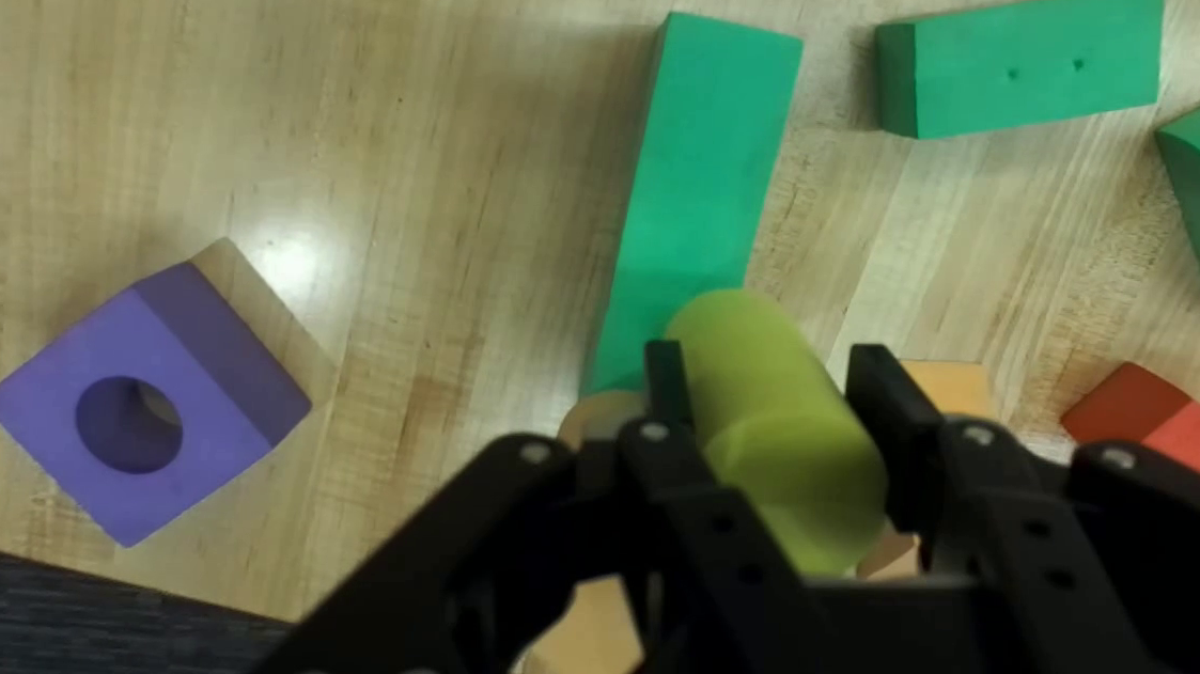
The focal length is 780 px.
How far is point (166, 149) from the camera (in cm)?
29.4
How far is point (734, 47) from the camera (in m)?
0.206
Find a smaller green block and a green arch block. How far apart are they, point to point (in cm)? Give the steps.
Smaller green block: pixel (1033, 61), depth ≈ 24.4 cm
Green arch block: pixel (696, 167), depth ≈ 21.5 cm
Gap across the image ≈ 11.4 cm
Depth gap = 24.4 − 21.5 = 2.9 cm
Total distance = √(gap across the image² + depth gap²) = √(11.4² + 2.9²) = 11.8 cm
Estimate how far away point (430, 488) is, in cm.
33.2
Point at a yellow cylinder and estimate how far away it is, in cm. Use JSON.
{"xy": [762, 393], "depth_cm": 14.8}
